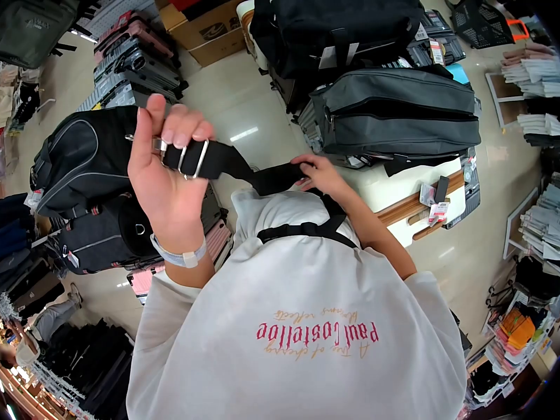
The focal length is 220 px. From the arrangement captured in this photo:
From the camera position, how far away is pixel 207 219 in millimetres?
1119

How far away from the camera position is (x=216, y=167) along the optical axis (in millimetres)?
213

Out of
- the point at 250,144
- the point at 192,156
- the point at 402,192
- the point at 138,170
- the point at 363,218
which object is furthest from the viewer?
the point at 250,144

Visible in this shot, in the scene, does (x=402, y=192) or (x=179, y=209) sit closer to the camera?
(x=179, y=209)

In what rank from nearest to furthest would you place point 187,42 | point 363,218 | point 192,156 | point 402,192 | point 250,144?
point 192,156, point 363,218, point 402,192, point 187,42, point 250,144

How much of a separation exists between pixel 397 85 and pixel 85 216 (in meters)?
0.938

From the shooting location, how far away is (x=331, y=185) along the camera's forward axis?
0.417m

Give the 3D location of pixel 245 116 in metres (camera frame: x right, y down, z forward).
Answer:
(-0.204, -0.572, 1.225)

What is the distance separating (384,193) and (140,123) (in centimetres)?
63.1

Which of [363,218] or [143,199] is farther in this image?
[363,218]

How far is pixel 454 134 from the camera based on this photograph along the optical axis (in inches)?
14.82

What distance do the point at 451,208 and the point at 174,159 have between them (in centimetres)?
87.2

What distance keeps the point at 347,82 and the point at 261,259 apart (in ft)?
1.176

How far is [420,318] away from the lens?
196 mm

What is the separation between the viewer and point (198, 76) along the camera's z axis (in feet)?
3.624

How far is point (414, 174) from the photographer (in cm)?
59.1

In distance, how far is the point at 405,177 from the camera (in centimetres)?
59.4

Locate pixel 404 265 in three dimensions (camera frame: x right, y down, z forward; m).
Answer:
(0.234, 0.104, 0.346)

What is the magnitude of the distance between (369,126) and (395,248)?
0.803ft

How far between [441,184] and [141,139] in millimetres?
790

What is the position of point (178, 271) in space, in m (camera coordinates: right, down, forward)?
(-0.145, 0.089, 0.278)

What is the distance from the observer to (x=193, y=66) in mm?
1077

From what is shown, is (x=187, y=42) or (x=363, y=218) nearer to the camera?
(x=363, y=218)
